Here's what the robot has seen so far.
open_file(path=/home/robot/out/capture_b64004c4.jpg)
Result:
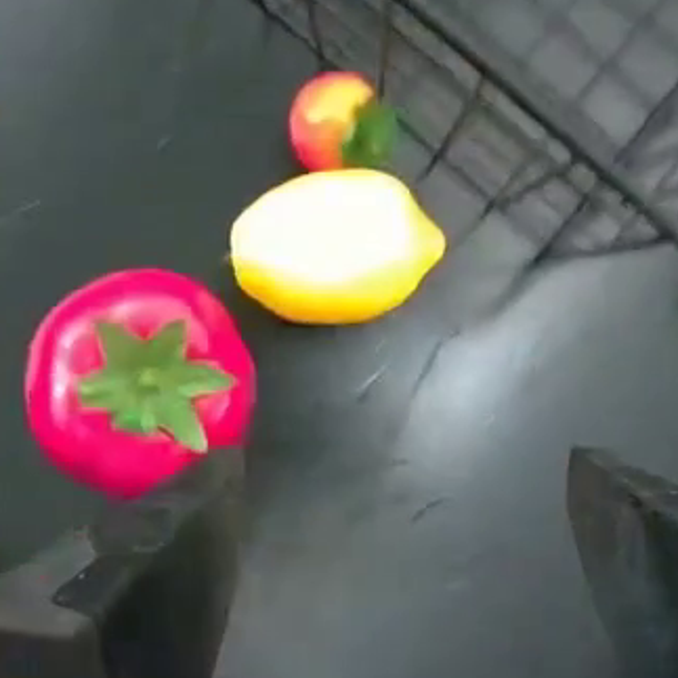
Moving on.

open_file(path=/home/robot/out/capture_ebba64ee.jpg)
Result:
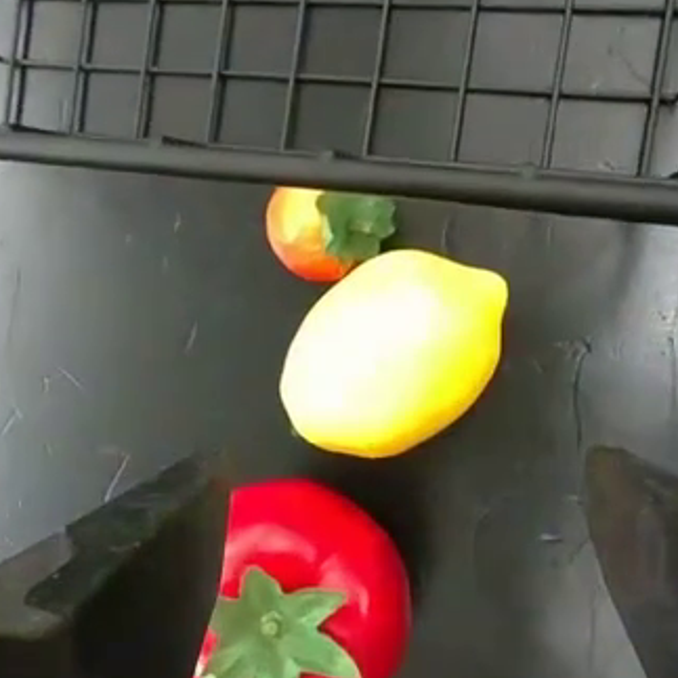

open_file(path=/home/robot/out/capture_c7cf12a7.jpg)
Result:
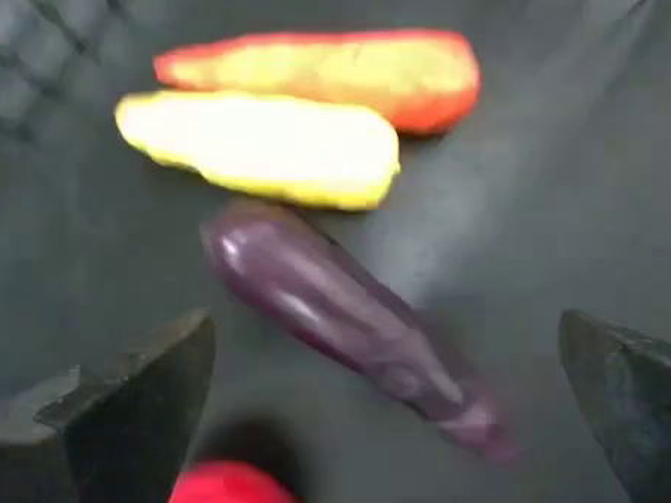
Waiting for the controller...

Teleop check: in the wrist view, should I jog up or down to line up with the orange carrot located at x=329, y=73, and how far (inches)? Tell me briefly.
Looks like 2.1 in up.
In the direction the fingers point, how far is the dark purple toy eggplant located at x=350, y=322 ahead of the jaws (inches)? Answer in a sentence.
It's 2.5 in.
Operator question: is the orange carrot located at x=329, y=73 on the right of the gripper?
nope
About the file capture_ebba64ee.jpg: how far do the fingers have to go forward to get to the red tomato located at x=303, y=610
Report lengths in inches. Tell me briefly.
Around 1.5 in to go.
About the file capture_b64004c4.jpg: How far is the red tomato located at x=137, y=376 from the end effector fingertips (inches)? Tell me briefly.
Estimated at 4.1 in.
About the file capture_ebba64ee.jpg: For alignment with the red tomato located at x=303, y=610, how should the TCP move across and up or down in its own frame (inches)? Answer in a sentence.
Translate 0.8 in to the left and 2.3 in down.
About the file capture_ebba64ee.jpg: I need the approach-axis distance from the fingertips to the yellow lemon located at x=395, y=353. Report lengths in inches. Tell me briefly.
The yellow lemon located at x=395, y=353: 2.6 in.
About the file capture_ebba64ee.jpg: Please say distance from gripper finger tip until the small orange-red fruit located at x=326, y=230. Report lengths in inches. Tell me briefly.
3.9 in from the fingertips.
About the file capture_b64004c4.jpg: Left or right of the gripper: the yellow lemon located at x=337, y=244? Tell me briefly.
Left, no doubt.
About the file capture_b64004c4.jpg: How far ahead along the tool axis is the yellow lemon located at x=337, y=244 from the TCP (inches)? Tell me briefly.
4.5 in from the fingertips.
